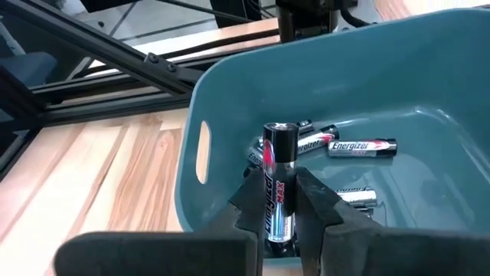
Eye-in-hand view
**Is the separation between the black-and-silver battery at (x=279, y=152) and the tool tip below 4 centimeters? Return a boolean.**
True

